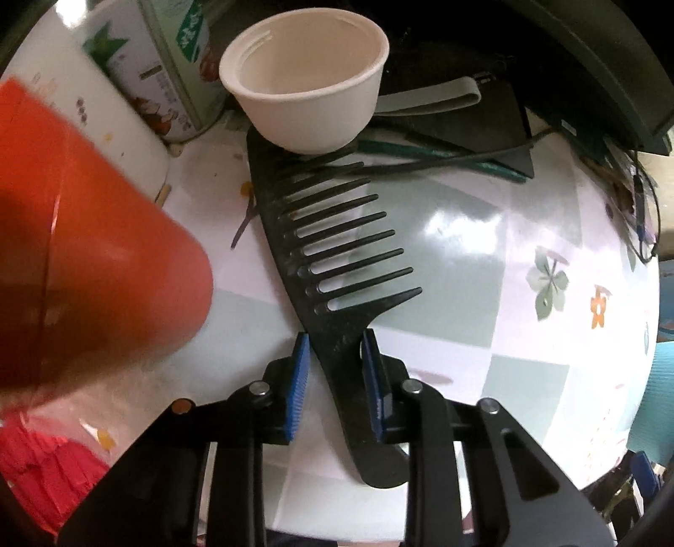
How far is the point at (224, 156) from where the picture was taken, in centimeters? 14.5cm
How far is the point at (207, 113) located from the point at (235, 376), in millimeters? 165mm
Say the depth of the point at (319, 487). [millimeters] 122mm
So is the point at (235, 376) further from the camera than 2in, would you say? yes
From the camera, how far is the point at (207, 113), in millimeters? 132mm
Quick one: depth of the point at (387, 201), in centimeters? 14.6cm
